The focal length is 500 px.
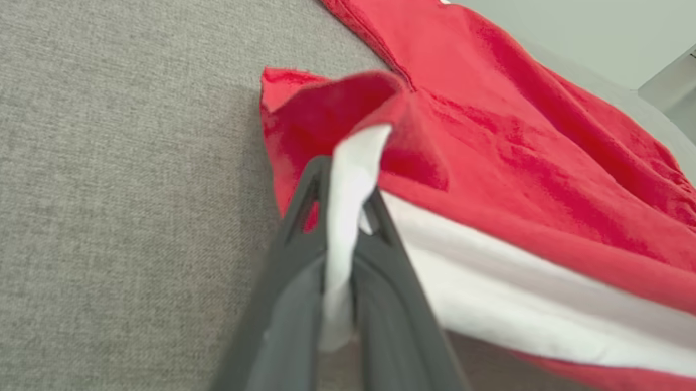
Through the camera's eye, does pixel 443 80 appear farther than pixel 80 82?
Yes

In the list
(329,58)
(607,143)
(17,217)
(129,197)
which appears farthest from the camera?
(607,143)

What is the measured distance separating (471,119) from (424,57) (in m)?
0.052

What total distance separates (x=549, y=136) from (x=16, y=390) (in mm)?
291

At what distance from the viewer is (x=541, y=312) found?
0.449 feet

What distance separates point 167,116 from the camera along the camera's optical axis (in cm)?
17.8

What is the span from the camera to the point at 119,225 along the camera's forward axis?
0.149m

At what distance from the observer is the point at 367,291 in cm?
7.6

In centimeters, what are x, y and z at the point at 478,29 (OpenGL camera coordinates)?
(9.3, 11.8, -34.6)

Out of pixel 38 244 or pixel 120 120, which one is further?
pixel 120 120

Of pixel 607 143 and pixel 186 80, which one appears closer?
pixel 186 80

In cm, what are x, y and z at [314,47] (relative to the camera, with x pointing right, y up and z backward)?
(-1.8, 7.9, -25.4)

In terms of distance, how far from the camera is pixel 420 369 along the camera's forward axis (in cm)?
6.4

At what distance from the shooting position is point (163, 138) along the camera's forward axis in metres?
0.172

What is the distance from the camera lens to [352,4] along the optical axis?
28.5 cm

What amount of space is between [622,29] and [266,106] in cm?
102.0

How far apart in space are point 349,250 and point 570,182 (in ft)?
0.758

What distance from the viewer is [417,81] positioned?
0.280 metres

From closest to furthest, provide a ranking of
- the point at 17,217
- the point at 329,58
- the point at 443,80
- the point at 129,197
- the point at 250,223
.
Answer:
1. the point at 17,217
2. the point at 129,197
3. the point at 250,223
4. the point at 329,58
5. the point at 443,80

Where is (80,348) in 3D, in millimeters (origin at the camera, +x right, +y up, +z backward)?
(-70, -40, -129)

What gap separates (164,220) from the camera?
15.7 cm

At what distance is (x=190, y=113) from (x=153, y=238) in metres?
0.056

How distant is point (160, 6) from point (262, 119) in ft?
0.241
